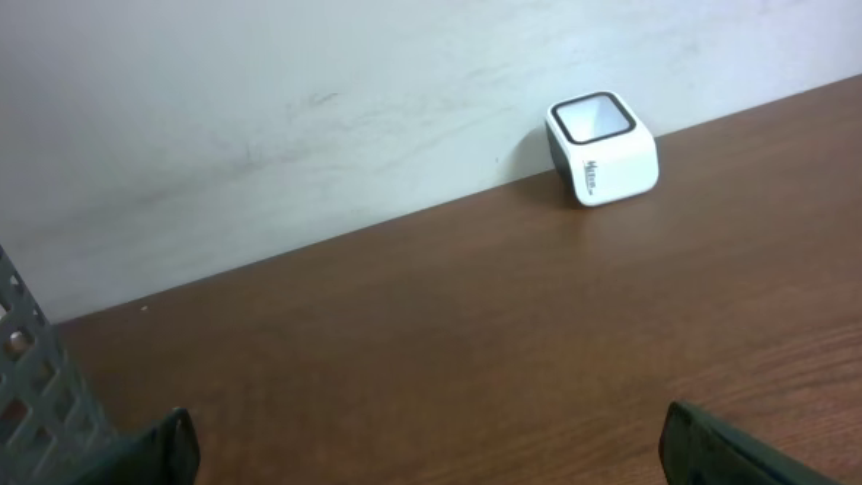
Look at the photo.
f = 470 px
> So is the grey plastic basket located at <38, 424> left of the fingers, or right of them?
left
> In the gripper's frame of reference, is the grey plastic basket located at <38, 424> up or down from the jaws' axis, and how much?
11.8 cm down
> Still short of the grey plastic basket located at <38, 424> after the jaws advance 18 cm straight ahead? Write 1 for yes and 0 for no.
0
